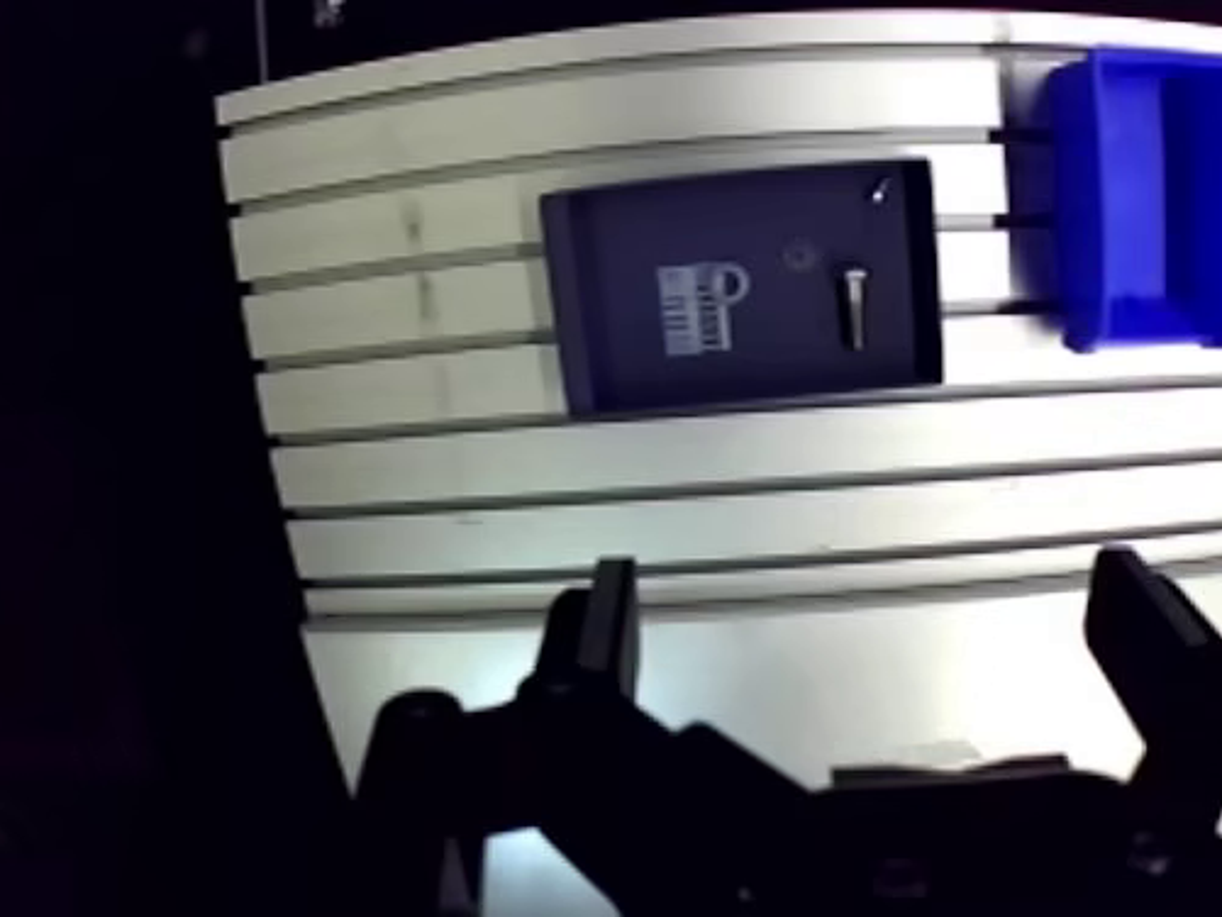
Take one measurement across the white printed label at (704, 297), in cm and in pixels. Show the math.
Real span ≈ 4.9 cm
Edge pixels: (701, 265), (711, 352)
Apparent span = √((711 - 701)² + (352 - 265)²) = 88 px
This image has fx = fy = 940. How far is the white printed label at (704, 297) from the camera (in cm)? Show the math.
Depth = focal length × real span / apparent span = 940 × 4.9 / 88 = 52.3 cm
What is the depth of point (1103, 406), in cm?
53.7
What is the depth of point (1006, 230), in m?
0.506
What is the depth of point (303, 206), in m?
0.510
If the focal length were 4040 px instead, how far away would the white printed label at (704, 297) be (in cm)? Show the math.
Depth = focal length × real span / apparent span = 4040 × 4.9 / 88 = 225.0 cm
